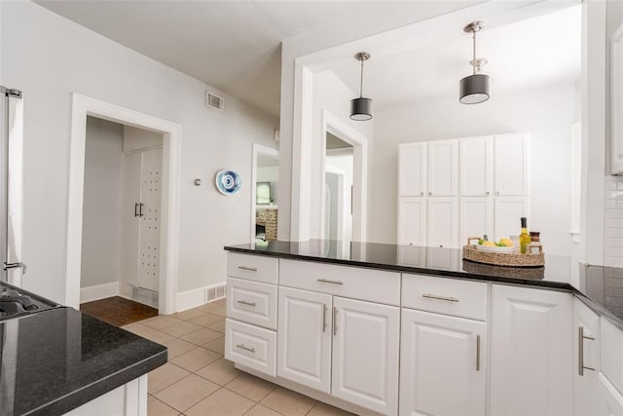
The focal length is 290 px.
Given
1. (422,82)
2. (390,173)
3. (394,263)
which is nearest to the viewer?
(394,263)

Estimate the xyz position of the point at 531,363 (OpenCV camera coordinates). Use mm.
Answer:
(926, 657, 1234)

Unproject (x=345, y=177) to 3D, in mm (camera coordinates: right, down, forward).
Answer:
(740, -665, 6449)

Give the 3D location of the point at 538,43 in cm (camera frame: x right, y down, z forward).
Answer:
(205, -149, 264)

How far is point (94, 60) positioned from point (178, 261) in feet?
6.78

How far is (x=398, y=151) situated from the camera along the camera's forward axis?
4172mm

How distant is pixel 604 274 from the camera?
136 cm

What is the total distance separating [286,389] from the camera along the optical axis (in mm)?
1942

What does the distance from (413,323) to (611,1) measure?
1.97 metres

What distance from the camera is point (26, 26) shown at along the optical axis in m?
2.16

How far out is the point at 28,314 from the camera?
0.80 meters

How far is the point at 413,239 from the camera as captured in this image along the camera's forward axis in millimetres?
3752

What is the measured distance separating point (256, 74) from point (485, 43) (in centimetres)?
231

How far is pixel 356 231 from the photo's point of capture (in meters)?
4.16

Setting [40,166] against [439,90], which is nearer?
[40,166]

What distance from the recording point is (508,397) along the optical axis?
1.26m

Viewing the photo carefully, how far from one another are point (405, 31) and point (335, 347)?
2.20m

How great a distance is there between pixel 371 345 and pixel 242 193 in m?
3.08

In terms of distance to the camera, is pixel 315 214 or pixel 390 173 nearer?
pixel 315 214

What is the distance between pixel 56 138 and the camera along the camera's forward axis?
2.32m

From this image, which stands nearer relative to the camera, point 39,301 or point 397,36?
point 39,301

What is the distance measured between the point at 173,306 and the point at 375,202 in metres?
2.99

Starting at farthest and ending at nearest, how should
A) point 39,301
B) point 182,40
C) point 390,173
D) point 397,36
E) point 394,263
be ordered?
1. point 390,173
2. point 182,40
3. point 397,36
4. point 394,263
5. point 39,301
